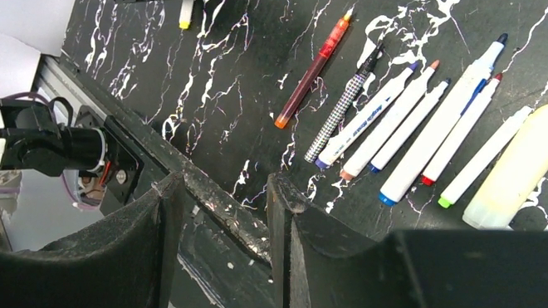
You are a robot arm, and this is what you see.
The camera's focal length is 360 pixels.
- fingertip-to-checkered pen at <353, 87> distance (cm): 18.5
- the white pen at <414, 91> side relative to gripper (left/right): right
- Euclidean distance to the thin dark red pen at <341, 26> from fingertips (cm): 21.5
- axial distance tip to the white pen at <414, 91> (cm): 11.3
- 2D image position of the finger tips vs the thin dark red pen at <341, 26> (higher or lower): lower
